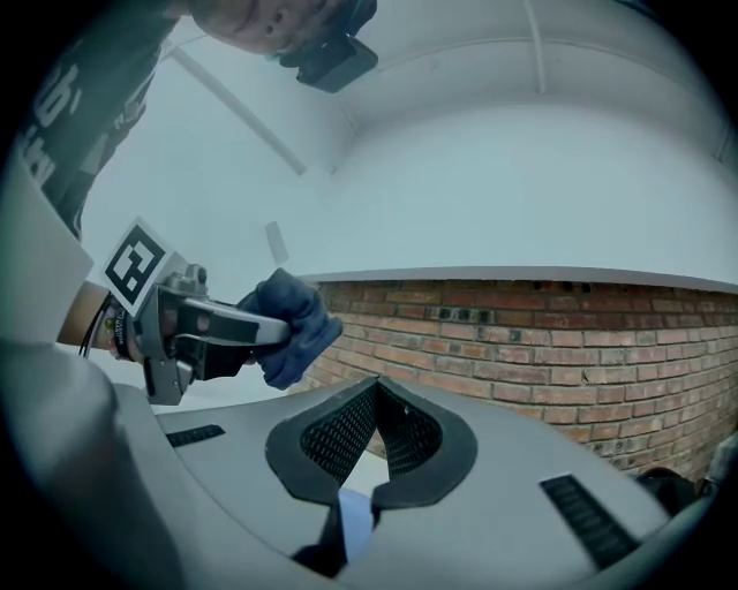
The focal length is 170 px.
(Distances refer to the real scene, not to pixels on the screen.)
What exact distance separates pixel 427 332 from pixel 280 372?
21.19 inches

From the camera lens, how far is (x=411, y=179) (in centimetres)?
72.0

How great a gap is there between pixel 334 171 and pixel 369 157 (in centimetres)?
35.0

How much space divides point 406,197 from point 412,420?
789 mm

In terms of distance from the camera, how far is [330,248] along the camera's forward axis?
833 millimetres

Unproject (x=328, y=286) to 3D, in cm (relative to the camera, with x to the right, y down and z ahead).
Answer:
(-25.4, -4.6, 98.2)

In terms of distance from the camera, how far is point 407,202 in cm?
67.2

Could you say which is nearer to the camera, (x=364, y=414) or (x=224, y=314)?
(x=364, y=414)

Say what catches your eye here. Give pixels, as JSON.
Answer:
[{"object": "brick wall", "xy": [552, 346]}]

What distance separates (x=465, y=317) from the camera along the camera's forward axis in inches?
21.75

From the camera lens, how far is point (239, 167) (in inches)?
28.14

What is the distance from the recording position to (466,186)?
0.55 metres

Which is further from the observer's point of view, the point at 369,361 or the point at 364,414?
the point at 369,361

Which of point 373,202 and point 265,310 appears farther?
point 373,202

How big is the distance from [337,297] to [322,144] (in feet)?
4.23

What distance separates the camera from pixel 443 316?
59.5 centimetres

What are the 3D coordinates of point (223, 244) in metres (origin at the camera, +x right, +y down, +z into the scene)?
(-0.738, -0.245, 0.692)

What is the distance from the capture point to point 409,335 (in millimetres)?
633
